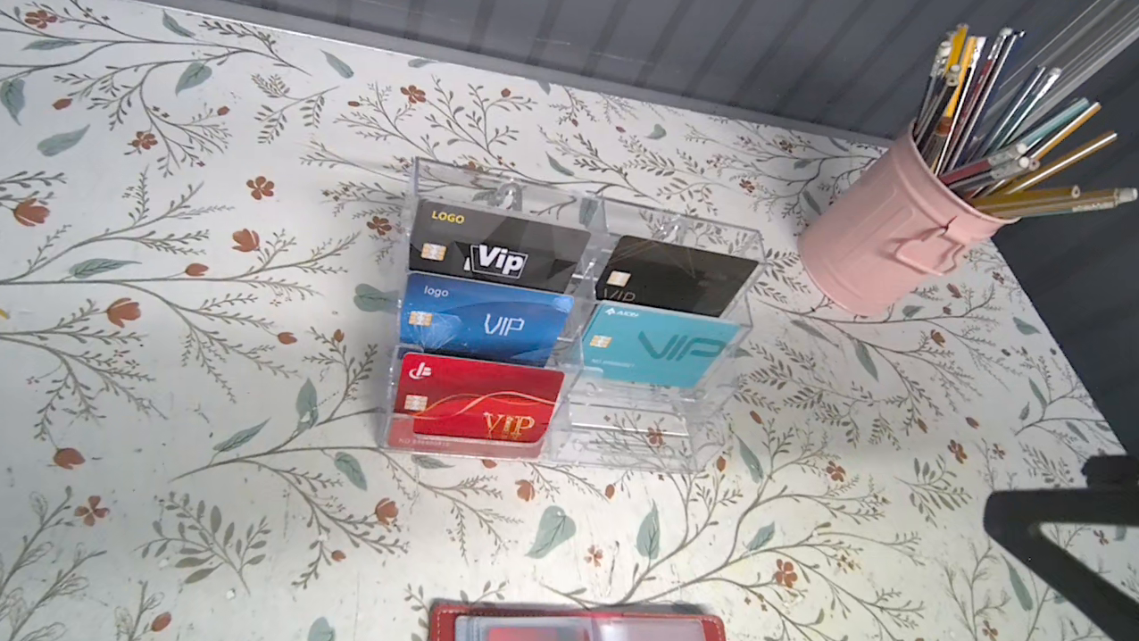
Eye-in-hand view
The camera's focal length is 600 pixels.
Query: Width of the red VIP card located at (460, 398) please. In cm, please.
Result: 4.2 cm
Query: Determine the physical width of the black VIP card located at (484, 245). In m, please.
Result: 0.035 m
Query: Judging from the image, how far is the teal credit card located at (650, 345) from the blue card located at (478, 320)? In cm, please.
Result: 10.1 cm
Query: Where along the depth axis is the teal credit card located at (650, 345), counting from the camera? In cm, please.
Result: 33.7 cm
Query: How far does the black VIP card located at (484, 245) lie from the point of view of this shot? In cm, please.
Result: 29.7 cm
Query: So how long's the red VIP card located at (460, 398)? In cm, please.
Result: 8.4 cm
